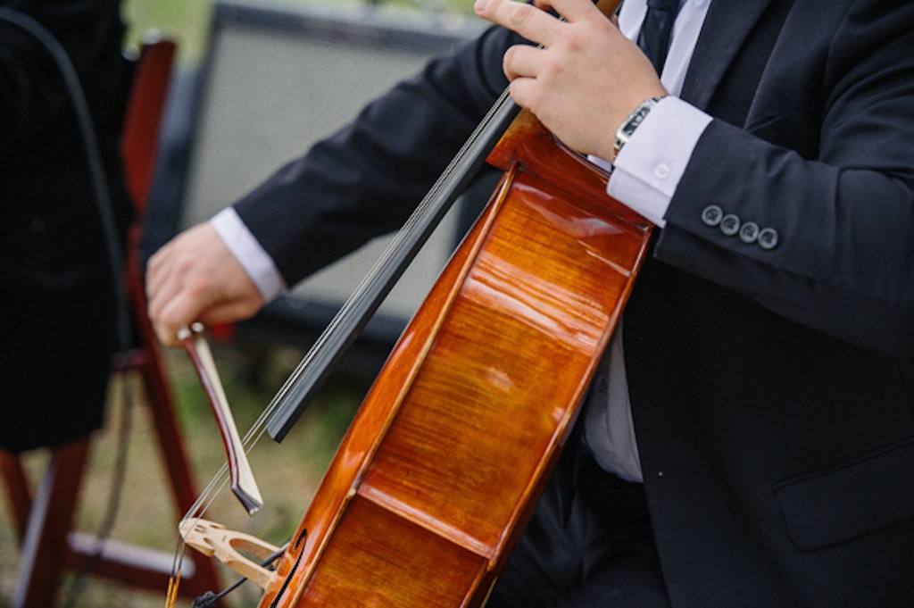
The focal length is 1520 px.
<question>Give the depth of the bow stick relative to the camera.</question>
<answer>131.9 cm</answer>
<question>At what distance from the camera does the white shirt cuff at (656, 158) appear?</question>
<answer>111.7 cm</answer>
